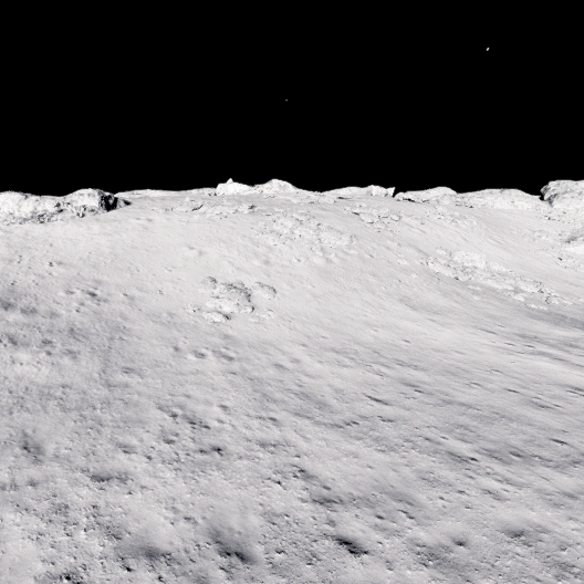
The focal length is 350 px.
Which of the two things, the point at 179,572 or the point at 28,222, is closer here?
the point at 179,572

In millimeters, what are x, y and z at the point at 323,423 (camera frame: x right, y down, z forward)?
(955, 4060, 10924)

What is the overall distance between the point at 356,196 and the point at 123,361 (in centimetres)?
3709

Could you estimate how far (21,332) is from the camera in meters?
13.8

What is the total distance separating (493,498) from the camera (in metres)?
8.70

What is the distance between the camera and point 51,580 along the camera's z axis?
573 cm

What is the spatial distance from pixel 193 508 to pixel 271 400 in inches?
184

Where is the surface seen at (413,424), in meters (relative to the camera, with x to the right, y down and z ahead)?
(3.81, 4.20, 11.34)

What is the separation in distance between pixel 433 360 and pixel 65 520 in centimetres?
1444

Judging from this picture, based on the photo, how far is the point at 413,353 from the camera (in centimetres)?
1668

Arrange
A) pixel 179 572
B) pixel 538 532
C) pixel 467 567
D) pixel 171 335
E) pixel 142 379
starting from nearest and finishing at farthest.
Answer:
pixel 179 572, pixel 467 567, pixel 538 532, pixel 142 379, pixel 171 335

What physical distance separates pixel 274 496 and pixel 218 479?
140 centimetres

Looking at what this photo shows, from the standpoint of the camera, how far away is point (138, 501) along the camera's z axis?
24.4 feet

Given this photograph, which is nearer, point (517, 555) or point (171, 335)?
point (517, 555)

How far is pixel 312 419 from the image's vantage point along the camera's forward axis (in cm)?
1103

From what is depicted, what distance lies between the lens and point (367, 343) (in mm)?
17101

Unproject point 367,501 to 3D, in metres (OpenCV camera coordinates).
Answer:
(1.74, 4.87, 8.21)

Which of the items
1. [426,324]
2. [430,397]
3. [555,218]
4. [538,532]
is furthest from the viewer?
[555,218]

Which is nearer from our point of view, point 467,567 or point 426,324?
point 467,567

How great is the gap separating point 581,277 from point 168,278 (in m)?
36.4

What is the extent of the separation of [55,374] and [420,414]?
12380mm

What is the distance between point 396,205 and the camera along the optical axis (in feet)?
141

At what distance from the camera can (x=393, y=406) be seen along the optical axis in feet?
40.1
